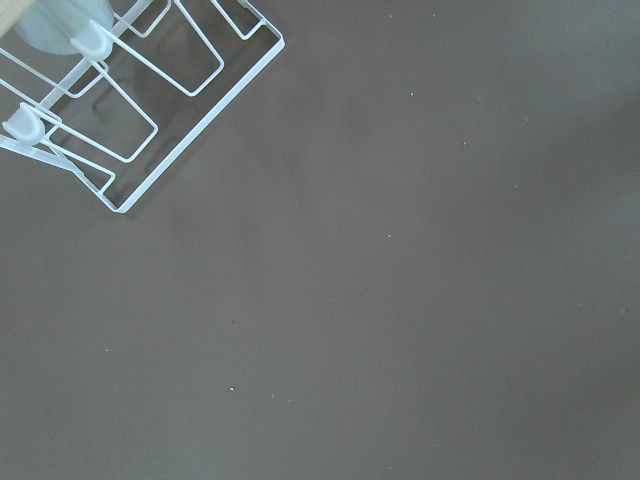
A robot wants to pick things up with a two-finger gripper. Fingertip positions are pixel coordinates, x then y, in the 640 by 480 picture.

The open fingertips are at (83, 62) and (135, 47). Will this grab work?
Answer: Yes

